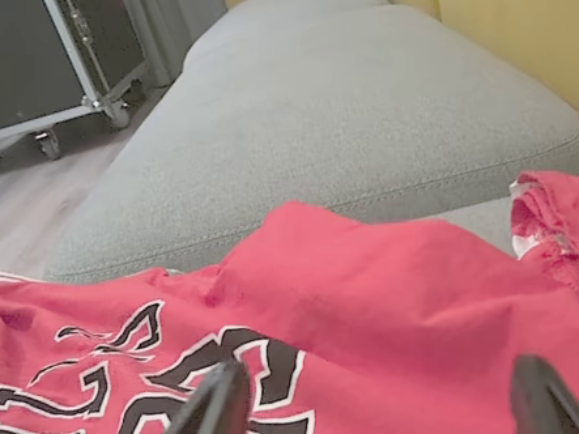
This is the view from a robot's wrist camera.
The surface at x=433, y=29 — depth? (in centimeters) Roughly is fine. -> around 108 cm
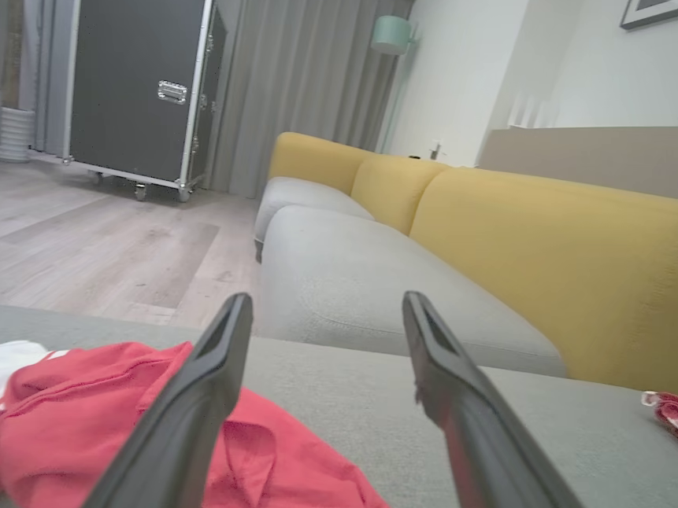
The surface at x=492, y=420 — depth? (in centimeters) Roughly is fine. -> around 7 cm
